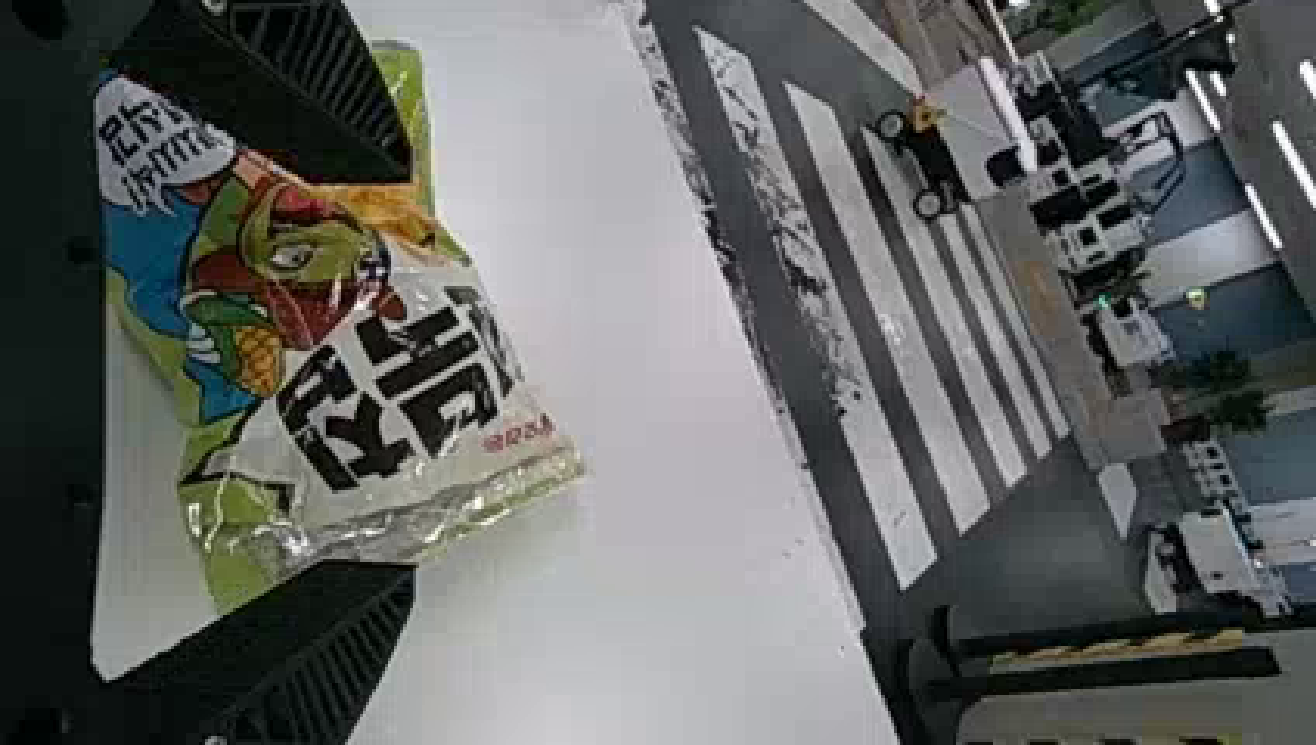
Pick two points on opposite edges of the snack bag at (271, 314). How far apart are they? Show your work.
Actual span ≈ 12.2 cm
Endpoints: (149, 356), (460, 251)
Span in pixels = sqrt((460 - 149)^2 + (356 - 251)^2) = 328 px
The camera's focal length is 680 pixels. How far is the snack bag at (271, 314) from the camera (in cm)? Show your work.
Distance from the camera = focal length * actual span / span in pixels = 680 * 12.2 / 328 = 25.3 cm
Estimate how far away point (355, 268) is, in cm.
24.5
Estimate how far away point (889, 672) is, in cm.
202.5
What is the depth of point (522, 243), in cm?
40.4
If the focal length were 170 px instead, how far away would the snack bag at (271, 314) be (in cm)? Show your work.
Distance from the camera = focal length * actual span / span in pixels = 170 * 12.2 / 328 = 6.3 cm
